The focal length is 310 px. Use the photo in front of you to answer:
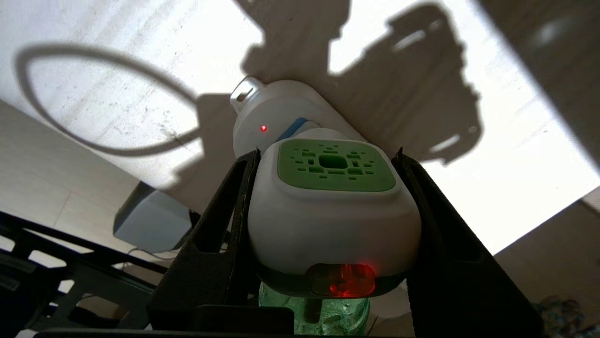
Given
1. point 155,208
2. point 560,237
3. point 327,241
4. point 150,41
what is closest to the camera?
point 327,241

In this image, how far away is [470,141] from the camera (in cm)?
18.7

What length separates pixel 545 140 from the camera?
18.8cm

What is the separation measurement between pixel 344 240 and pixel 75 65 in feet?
0.55

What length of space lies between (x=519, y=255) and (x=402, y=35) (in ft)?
5.04

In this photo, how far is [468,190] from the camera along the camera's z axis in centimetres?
20.7

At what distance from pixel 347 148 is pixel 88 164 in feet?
3.80

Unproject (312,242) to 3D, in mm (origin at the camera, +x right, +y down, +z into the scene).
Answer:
(3, 18, 76)

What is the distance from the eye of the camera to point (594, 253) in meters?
1.33

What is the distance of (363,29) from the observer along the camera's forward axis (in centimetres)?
15.2

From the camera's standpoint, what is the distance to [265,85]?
16.4 centimetres

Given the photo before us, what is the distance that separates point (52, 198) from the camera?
107.4 cm

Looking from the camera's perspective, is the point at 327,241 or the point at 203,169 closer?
the point at 327,241

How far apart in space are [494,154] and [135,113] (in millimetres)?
220

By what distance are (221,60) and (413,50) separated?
0.10 m

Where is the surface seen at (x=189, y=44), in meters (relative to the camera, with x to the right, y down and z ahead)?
(-0.055, -0.064, 0.152)

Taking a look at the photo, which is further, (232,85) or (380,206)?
(232,85)

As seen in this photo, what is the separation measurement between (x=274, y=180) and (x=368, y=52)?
10.7 centimetres

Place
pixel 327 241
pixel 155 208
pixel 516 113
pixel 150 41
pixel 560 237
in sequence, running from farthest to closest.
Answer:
pixel 560 237
pixel 155 208
pixel 516 113
pixel 150 41
pixel 327 241

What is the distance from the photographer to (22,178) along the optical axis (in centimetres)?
102.9

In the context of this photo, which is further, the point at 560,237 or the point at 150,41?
the point at 560,237

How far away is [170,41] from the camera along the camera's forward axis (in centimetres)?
15.1

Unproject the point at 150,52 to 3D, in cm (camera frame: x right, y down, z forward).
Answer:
(-7.6, -6.1, 15.3)
